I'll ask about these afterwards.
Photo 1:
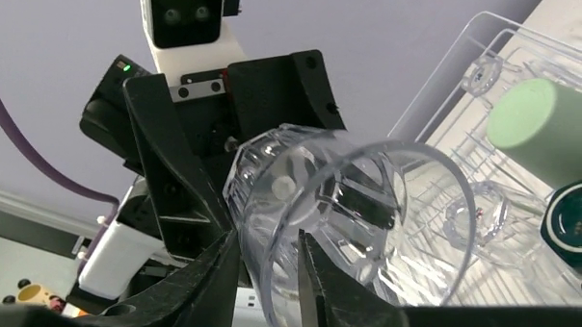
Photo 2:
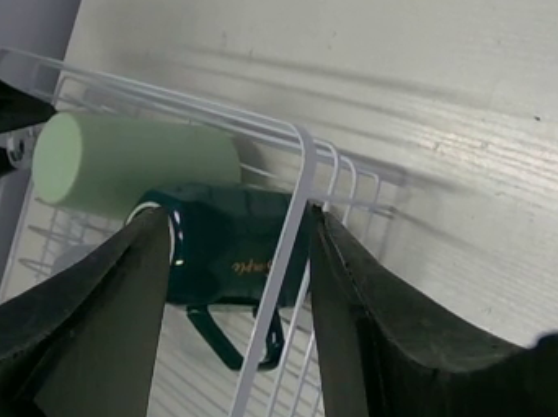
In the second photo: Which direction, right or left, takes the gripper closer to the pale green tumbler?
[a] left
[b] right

a

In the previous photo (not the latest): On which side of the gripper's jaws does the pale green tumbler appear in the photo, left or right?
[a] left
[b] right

b

